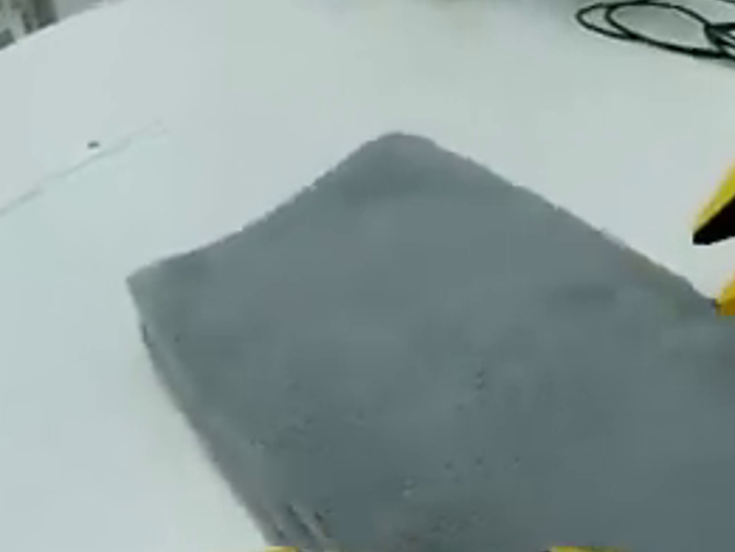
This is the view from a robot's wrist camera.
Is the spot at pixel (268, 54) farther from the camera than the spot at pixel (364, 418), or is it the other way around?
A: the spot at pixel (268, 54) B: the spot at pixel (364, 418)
A
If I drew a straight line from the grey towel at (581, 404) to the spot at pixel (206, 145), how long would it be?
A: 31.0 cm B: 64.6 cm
A
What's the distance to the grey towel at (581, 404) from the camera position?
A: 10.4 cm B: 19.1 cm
B
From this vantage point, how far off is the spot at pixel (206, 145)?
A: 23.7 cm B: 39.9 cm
B
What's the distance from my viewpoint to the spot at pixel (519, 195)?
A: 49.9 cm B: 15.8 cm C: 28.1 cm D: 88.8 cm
C
